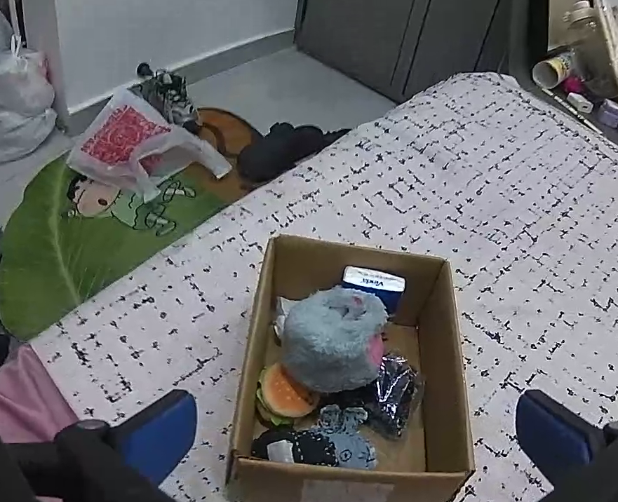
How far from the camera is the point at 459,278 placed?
1.762 feet

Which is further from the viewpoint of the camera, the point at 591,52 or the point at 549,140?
the point at 591,52

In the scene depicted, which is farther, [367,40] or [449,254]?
[367,40]

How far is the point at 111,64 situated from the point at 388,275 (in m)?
1.220

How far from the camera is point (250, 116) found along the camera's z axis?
151.3cm

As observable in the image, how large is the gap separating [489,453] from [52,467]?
0.393 meters

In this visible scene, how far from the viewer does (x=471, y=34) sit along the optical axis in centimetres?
137.0

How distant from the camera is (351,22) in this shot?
5.383 ft

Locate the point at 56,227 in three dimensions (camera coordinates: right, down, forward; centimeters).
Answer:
(-58.6, -5.8, 111.1)

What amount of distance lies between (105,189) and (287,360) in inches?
38.44

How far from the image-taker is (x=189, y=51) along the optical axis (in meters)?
1.520

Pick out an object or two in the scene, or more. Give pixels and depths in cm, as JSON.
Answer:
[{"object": "blue-white tissue pack", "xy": [374, 285], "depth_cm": 42.9}, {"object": "fluffy grey-blue plush", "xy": [332, 341], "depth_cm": 35.7}, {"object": "cardboard box", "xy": [441, 358], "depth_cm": 40.4}, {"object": "green leaf rug", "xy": [83, 239], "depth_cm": 110.2}, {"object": "burger toy", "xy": [283, 393], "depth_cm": 39.0}]

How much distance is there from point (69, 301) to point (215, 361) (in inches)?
26.52

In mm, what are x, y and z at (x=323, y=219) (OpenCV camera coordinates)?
(16, -34, 574)

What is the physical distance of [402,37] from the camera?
153.6 centimetres

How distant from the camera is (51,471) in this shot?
8.6 centimetres

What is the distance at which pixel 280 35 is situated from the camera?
1771mm
